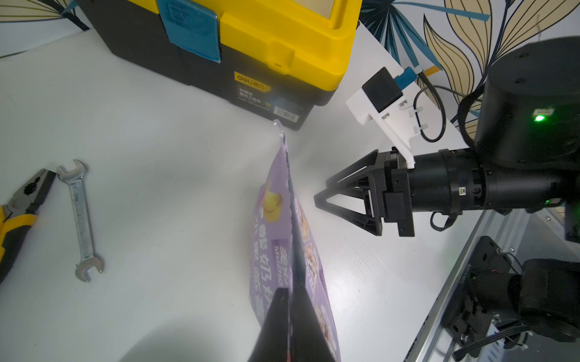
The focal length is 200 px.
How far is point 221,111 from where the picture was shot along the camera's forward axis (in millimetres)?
352

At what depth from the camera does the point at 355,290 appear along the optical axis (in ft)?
1.065

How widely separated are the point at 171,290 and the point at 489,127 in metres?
0.368

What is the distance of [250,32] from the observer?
214mm

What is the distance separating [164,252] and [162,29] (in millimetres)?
264

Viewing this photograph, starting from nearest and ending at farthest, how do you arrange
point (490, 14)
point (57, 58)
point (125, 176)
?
1. point (125, 176)
2. point (57, 58)
3. point (490, 14)

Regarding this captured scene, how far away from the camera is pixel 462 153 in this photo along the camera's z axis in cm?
19.2

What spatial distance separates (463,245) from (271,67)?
0.469 m

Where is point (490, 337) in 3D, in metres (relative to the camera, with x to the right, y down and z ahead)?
(0.290, 0.215, 0.293)

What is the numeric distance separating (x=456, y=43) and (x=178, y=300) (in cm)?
68.6

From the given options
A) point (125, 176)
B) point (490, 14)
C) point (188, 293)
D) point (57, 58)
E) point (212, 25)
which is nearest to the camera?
point (212, 25)

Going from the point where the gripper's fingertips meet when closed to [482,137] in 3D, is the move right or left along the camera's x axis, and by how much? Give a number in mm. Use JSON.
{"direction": "right", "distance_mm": 154}

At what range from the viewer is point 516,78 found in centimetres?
13.1

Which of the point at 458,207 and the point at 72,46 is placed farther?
the point at 72,46

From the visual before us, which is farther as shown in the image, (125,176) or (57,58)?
(57,58)

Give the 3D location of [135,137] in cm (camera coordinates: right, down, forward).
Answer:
(-23.4, -6.0, 30.6)

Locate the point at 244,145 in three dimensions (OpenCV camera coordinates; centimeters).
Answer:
(-7.7, -5.5, 34.5)

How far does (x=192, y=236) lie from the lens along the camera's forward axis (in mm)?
288

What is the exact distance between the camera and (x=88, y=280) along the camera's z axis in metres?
0.246

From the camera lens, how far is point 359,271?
334 mm

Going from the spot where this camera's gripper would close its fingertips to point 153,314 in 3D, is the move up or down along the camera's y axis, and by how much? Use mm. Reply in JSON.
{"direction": "down", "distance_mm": 108}

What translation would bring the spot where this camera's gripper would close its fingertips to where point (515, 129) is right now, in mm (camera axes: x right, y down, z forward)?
(151, -82, 41)

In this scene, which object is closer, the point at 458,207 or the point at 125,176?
the point at 458,207

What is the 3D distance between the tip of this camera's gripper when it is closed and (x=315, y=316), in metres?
0.022

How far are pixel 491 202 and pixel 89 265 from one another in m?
0.436

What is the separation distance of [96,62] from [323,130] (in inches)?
15.40

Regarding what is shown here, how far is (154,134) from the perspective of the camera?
0.315 metres
